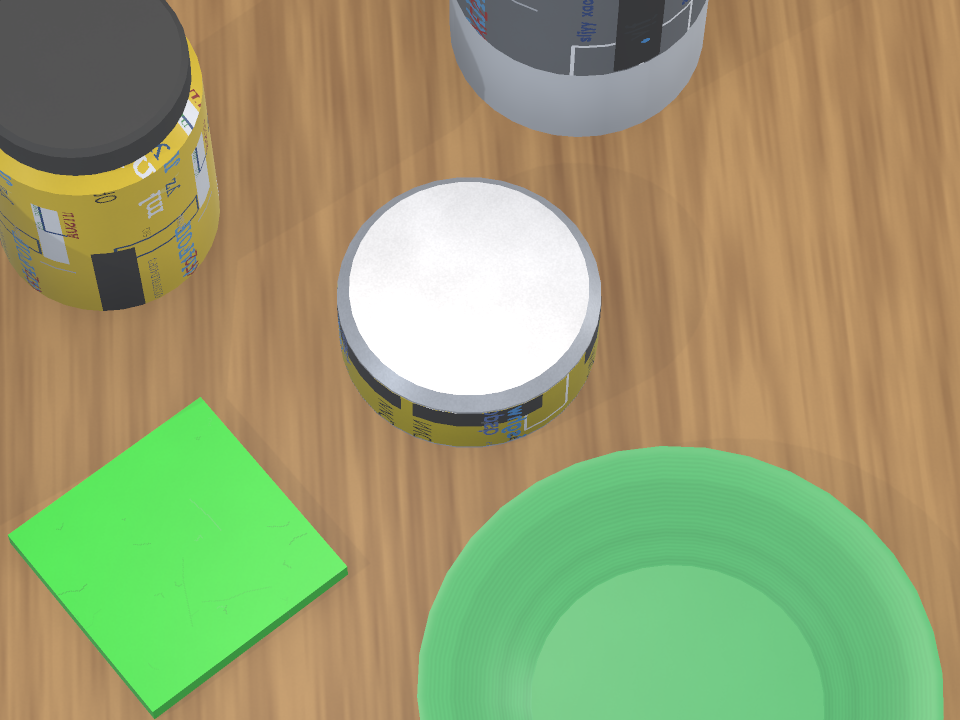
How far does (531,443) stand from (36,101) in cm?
19.6

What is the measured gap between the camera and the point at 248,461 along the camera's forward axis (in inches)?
40.12

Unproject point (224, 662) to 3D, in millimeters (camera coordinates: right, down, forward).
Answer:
(-80, 95, 992)

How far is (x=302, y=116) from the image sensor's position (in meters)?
1.08

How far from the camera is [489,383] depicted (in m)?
1.00

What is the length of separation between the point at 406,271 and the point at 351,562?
95 millimetres

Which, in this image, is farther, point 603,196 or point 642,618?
point 603,196

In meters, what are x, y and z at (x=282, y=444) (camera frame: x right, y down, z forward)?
(-0.064, 0.027, 1.029)

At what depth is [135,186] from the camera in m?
0.98

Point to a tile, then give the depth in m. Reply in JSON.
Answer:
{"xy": [177, 556], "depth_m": 1.005}

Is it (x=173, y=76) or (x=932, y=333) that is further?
(x=932, y=333)

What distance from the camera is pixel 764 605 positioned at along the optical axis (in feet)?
3.29

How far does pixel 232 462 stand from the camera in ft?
3.34

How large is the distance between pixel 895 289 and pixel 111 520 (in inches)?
10.62

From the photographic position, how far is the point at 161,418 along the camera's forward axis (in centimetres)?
103.3

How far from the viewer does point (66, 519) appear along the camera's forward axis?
3.314ft

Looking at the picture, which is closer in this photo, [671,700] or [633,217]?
[671,700]

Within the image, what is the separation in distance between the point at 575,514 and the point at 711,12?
20.2cm
